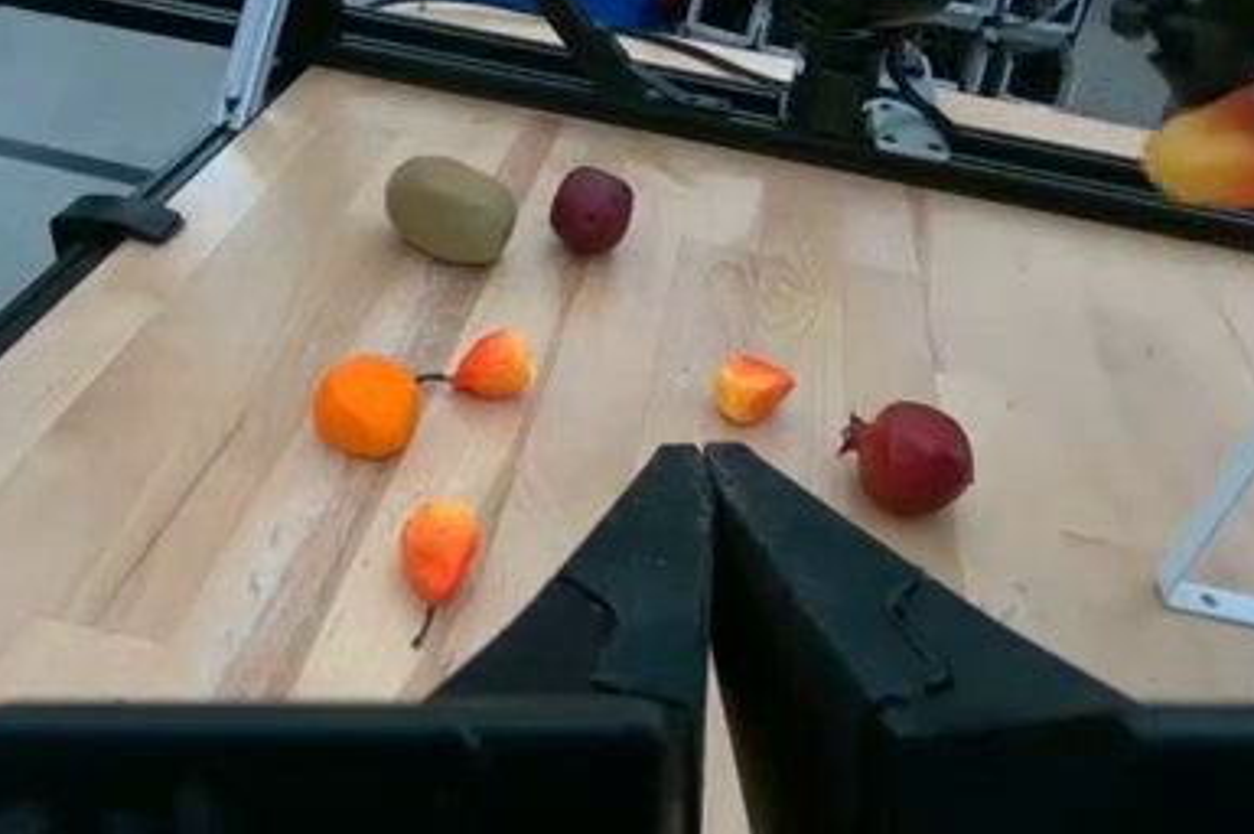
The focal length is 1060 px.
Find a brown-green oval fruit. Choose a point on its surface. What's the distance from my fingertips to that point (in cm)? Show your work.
Where the fingertips would meet: at (699, 487), depth ≈ 10.9 cm
Brown-green oval fruit: at (447, 203), depth ≈ 54.3 cm
Ahead = object depth - fingertip depth = 54.3 - 10.9 = 43.4 cm
Right of the fingertips ≈ -8.7 cm
Down from the fingertips ≈ -7.2 cm
Distance = √(ahead² + right² + down²) = √(43.4² + (-8.7)² + (-7.2)²) = 44.8 cm
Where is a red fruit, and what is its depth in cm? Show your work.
Location: (910, 444)
Edges: (891, 405), (927, 513)
Apparent size = √((927 - 891)² + (513 - 405)²) = 114 px
Actual size ≈ 4.7 cm
Distance = focal length × actual size / apparent size = 1060 × 4.7 / 114 = 43.7 cm
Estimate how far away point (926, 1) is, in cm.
64.4
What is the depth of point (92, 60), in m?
2.56
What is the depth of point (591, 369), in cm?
50.5
